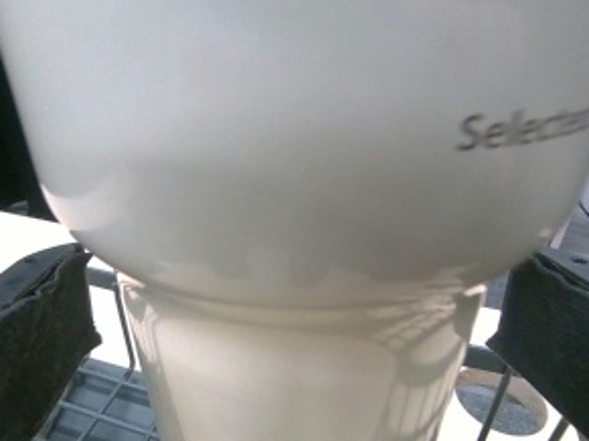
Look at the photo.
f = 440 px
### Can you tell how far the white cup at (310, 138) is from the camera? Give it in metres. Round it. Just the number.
0.04

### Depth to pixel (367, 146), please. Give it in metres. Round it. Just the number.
0.05

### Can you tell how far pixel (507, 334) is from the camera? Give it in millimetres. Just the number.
91

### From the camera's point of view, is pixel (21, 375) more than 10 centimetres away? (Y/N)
N

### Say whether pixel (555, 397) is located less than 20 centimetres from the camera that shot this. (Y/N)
Y

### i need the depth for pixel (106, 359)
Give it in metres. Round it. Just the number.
0.28

